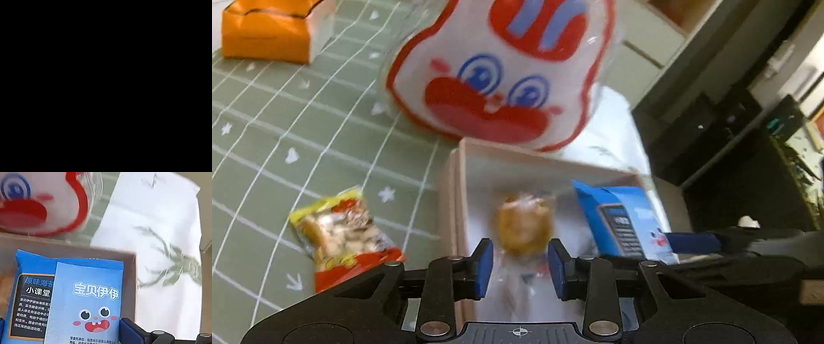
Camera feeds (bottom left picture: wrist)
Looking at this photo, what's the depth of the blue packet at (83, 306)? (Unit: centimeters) Roughly 13.0 centimeters.
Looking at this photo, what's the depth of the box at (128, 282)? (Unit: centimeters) Roughly 21.3 centimeters.
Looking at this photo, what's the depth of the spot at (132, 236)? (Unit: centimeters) Roughly 29.8 centimeters.
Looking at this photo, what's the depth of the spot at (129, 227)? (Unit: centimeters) Roughly 30.6 centimeters.
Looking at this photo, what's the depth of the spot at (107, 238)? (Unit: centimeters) Roughly 28.9 centimeters.
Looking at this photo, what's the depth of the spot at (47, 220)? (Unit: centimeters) Roughly 23.1 centimeters.
